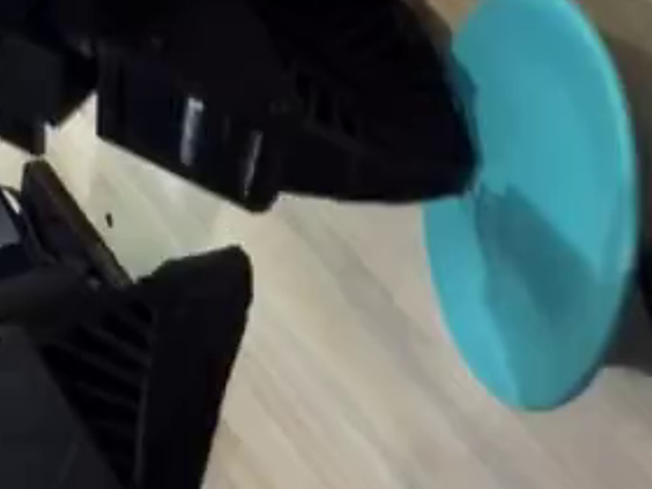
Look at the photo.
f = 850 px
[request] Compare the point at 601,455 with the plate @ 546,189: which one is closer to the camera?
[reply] the plate @ 546,189
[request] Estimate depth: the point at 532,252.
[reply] approx. 0.229 meters
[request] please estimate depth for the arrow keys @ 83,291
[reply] no arrow keys visible
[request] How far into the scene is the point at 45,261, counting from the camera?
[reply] approx. 0.549 meters
